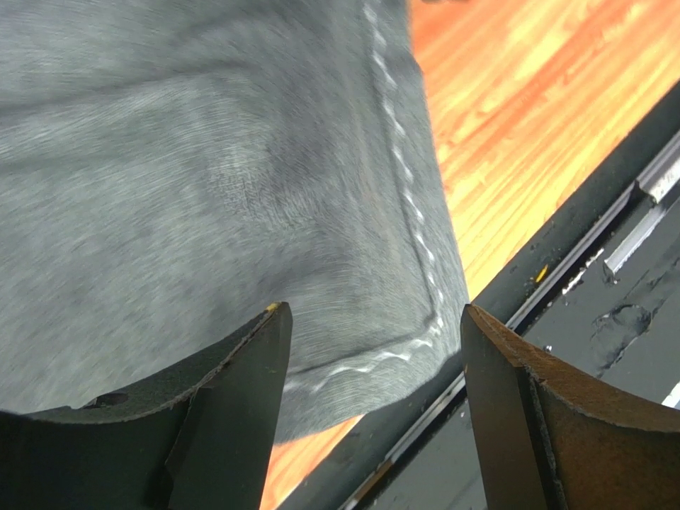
Could you estimate how far the grey cloth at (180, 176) is from the fingertips of the gripper in cm? 11.7 centimetres
